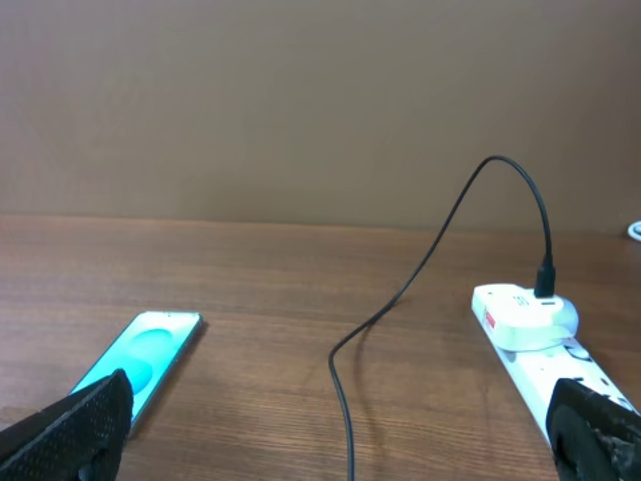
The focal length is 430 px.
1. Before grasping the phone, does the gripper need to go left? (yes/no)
yes
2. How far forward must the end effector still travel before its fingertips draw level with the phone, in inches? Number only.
9.2
